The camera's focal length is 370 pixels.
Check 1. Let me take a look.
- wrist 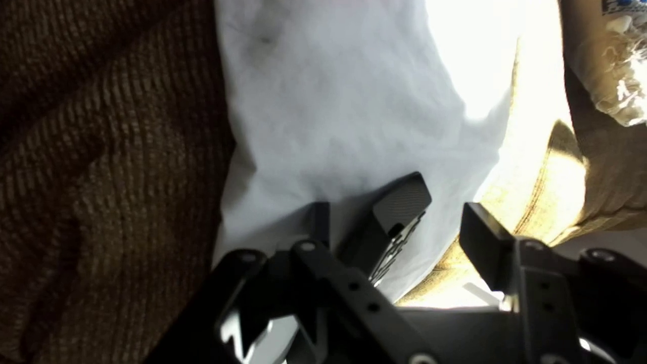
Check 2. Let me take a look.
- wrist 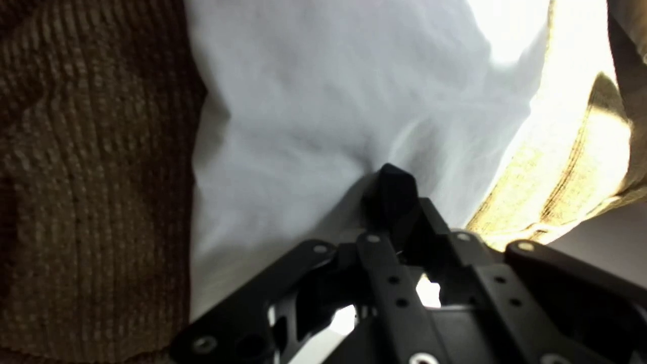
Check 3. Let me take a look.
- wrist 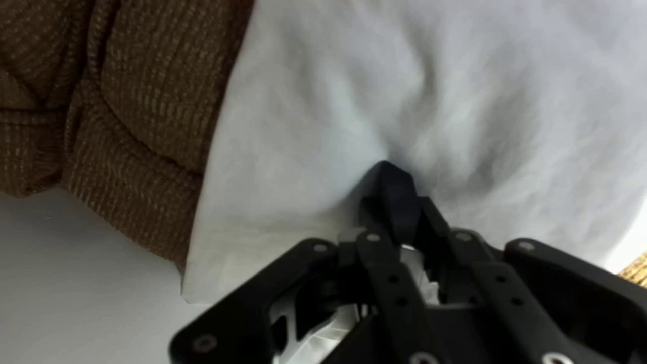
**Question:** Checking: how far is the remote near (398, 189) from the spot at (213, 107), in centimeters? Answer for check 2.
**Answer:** 7.6 cm

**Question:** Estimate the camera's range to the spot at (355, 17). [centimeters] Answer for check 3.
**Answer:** 12.7 cm

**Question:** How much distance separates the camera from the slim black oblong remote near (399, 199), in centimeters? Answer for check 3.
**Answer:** 14.2 cm

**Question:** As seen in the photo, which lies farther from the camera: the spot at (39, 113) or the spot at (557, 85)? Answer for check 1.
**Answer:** the spot at (557, 85)

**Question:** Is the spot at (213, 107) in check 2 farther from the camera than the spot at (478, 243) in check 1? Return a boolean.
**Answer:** false

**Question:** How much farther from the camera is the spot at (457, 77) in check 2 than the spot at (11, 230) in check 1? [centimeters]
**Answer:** 4.0 cm

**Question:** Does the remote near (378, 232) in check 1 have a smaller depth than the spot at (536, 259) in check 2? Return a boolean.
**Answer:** false

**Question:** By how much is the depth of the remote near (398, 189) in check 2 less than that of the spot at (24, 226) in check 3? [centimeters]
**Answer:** 15.3 cm

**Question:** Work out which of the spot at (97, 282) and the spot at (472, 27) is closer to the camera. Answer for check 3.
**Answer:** the spot at (472, 27)

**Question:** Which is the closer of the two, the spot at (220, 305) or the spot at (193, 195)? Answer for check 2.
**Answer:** the spot at (220, 305)

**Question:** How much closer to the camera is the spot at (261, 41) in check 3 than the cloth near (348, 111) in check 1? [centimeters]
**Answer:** 2.3 cm

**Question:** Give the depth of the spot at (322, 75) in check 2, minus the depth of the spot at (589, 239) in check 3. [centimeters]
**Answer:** -2.1 cm

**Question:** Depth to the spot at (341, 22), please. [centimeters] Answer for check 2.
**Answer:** 12.6 cm

